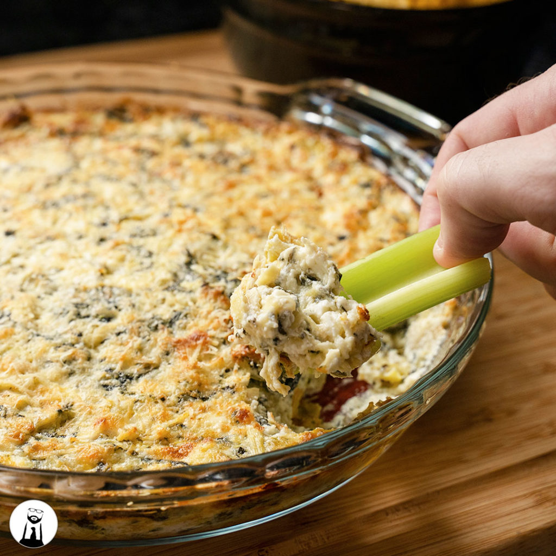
i need the depth for the surface at (179, 146)
Answer: It's roughly 0.465 metres from the lens.
Let me know the depth of the green celery stick located at (409, 279).
Answer: I'd say 0.331 metres.
What's the depth of the scoop of dip located at (299, 314) in this frame?
Answer: 0.297 metres from the camera.
